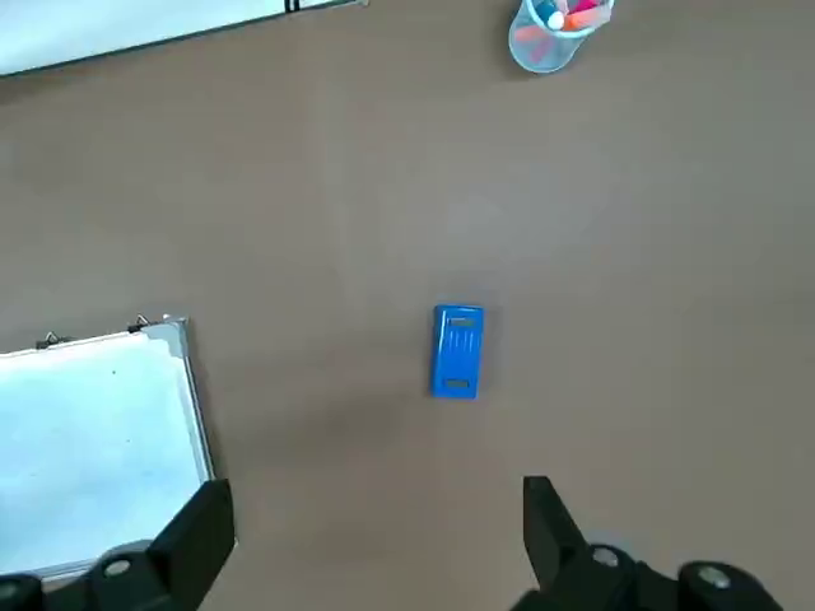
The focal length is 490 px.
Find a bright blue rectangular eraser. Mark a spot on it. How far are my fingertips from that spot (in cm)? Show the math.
Where the fingertips would meet: pixel (382, 480), depth: about 15.6 cm
Bright blue rectangular eraser: pixel (460, 323), depth: about 56.3 cm
Ahead = object depth - fingertip depth = 56.3 - 15.6 = 40.7 cm
Right of the fingertips: about 6.7 cm
Down from the fingertips: about -3.6 cm
Straight-line distance = sqrt(ahead^2 + right^2 + down^2) = sqrt(40.7^2 + 6.7^2 + (-3.6)^2) = 41.4 cm
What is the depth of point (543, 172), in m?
0.586
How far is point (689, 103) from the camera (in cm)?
57.6
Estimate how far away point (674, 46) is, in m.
0.571
